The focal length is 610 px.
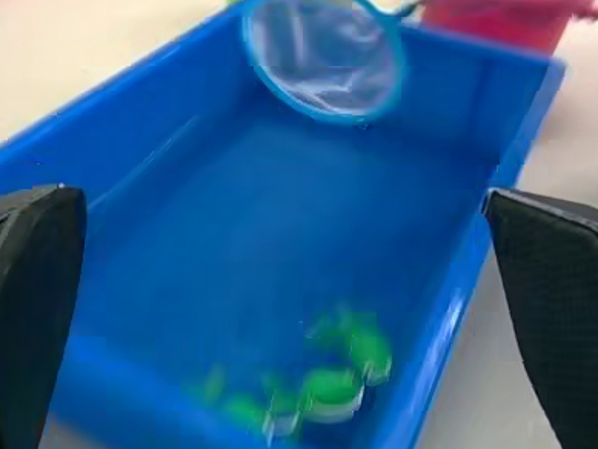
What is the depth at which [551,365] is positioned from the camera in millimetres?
83

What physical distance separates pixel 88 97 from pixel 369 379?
18.7cm

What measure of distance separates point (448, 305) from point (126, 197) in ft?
0.628

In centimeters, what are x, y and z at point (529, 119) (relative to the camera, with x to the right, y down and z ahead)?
(11.0, -5.1, 29.9)

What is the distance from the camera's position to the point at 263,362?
247mm

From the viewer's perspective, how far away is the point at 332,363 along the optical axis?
0.250 metres

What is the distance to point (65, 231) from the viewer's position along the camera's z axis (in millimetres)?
83

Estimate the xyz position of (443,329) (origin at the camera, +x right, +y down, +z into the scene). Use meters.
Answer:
(0.045, 0.033, 0.195)

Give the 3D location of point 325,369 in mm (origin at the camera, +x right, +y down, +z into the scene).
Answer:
(10, 59, 246)

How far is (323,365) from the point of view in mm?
250

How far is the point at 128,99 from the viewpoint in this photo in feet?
1.007

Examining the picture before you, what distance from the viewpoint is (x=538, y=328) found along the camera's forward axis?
86 mm

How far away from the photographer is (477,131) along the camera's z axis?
0.366 m

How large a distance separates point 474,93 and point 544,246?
29.4 centimetres

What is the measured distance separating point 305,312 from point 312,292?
15 millimetres

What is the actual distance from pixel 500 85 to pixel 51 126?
247 mm

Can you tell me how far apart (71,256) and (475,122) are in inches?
12.45

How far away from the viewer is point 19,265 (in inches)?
2.54
